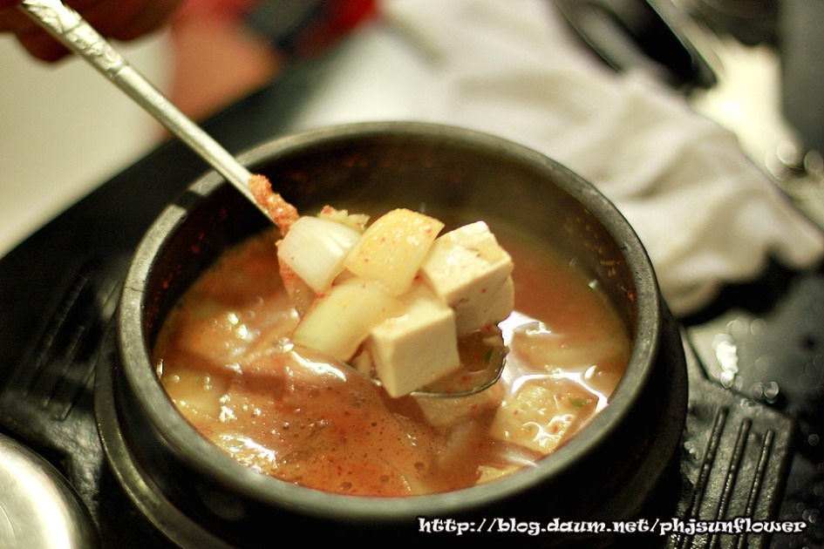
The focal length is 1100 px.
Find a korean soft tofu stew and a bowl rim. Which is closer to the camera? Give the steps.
Korean soft tofu stew: at (363, 416), depth ≈ 34.1 cm
Bowl rim: at (387, 504), depth ≈ 27.9 cm
Comparison: 27.9 < 34.1
Answer: bowl rim
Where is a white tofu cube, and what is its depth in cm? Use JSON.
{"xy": [471, 276], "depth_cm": 31.2}
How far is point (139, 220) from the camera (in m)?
0.42
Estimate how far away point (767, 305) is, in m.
0.42
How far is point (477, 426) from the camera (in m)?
0.34
